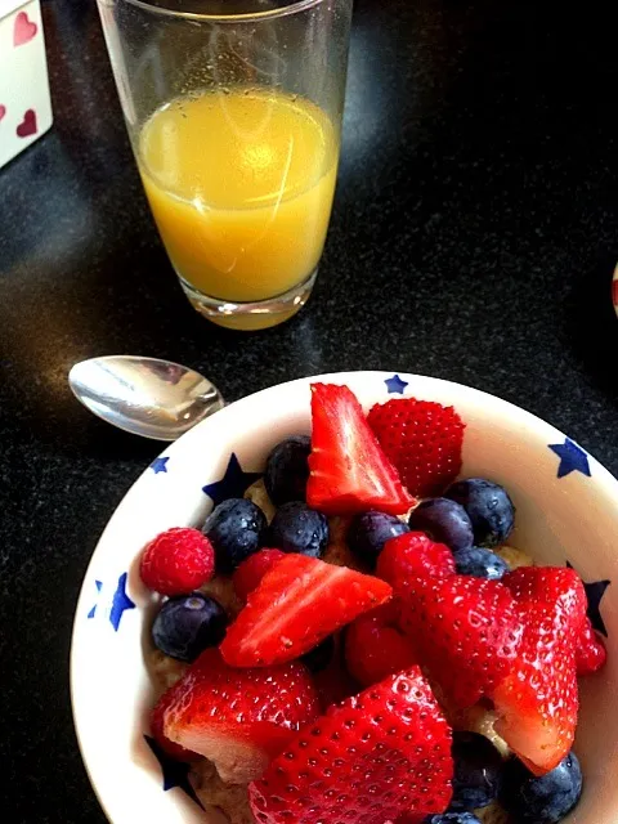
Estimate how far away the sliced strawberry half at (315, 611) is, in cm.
17.6
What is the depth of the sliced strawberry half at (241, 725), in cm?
17.0
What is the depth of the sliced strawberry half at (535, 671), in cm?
16.9
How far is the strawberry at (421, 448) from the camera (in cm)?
21.1
